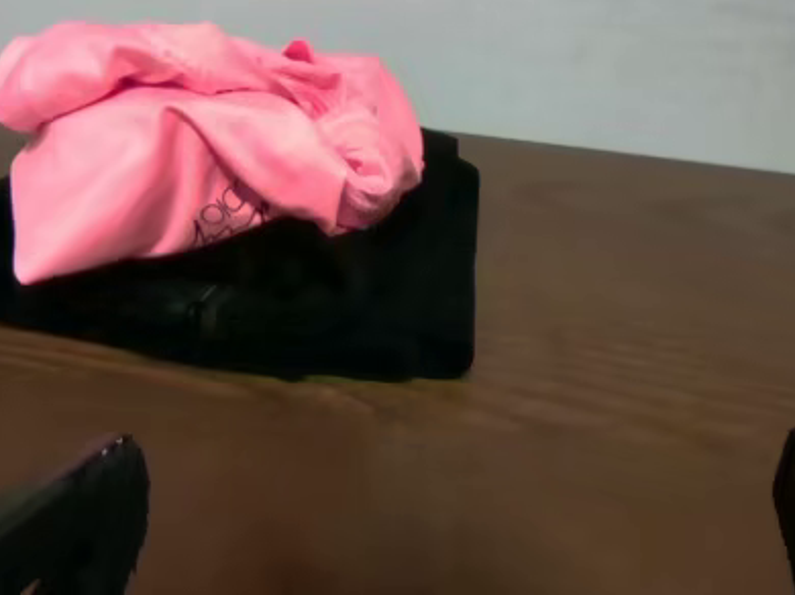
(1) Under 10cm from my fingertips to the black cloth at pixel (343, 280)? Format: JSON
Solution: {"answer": false}
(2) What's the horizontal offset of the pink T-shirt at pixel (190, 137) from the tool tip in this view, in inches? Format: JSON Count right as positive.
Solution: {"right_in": -4.3}
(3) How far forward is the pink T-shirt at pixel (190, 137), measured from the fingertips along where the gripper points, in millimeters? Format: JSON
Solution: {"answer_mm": 198}
